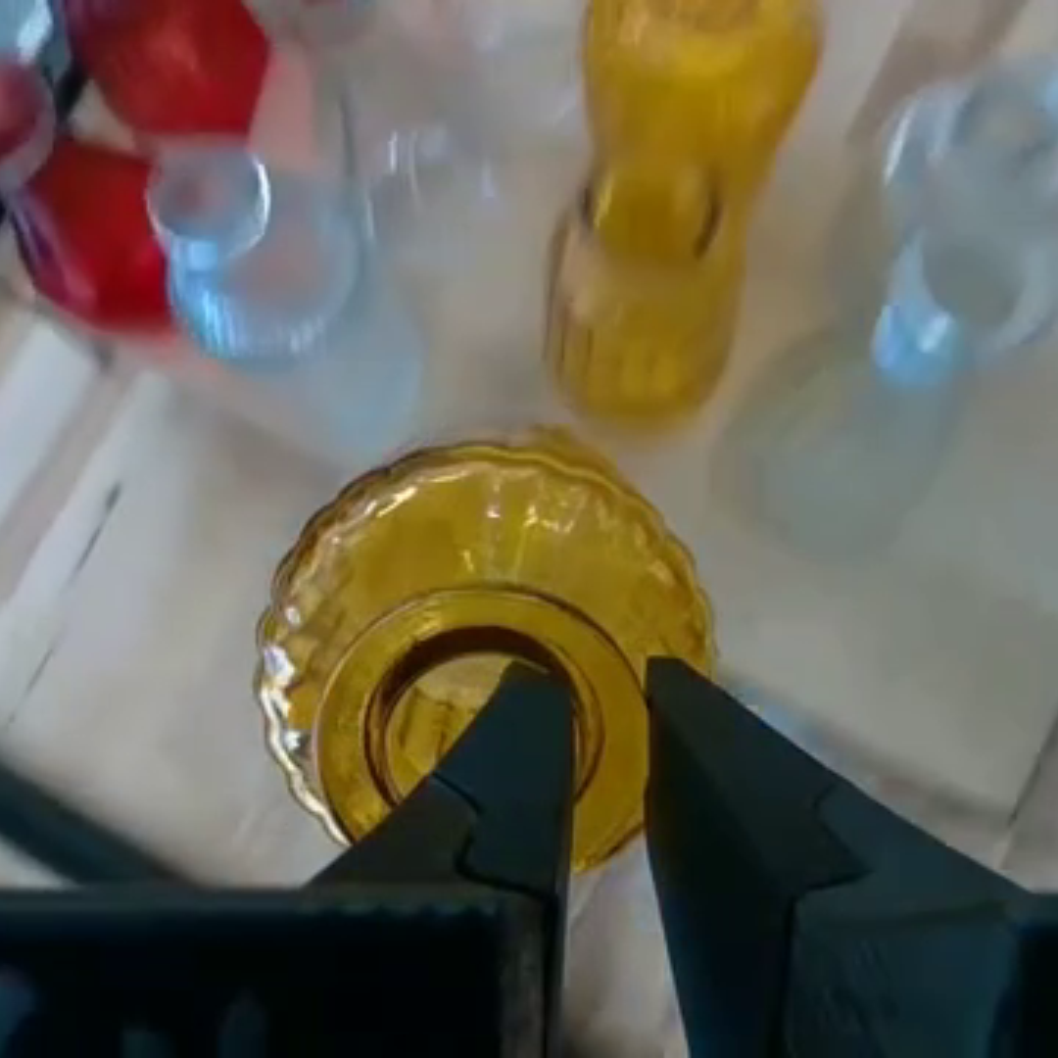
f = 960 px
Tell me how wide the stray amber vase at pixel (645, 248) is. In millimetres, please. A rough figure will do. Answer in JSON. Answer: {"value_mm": 54}
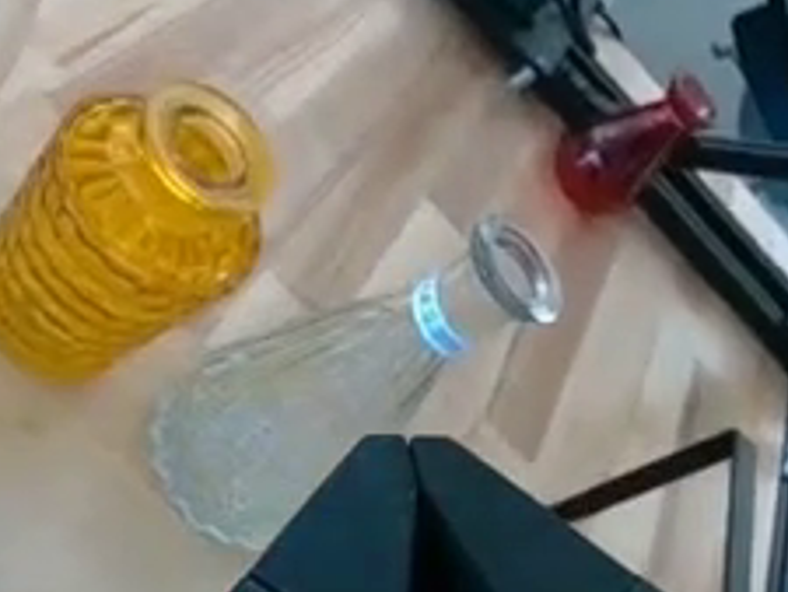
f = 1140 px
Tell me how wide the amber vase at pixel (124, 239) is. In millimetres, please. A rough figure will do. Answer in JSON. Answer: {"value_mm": 64}
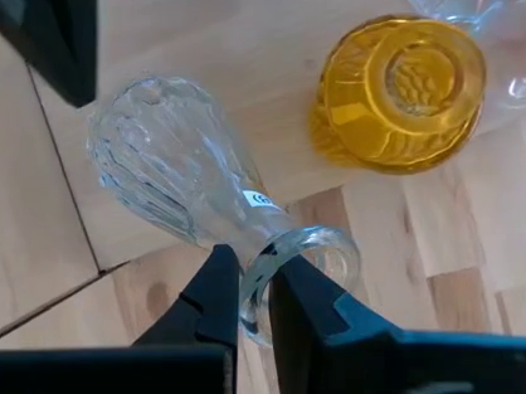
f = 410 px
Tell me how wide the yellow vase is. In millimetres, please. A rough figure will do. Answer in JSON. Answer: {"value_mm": 65}
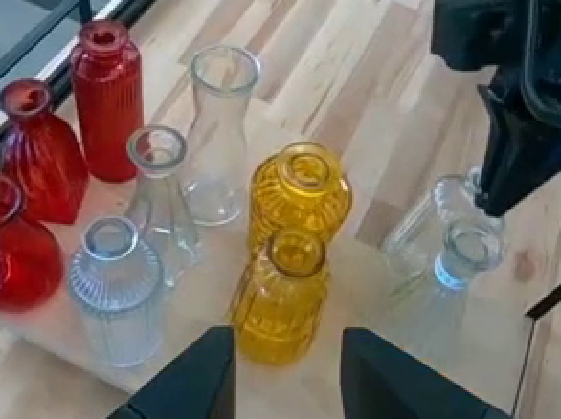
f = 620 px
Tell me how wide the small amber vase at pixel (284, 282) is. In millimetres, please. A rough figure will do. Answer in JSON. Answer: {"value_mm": 54}
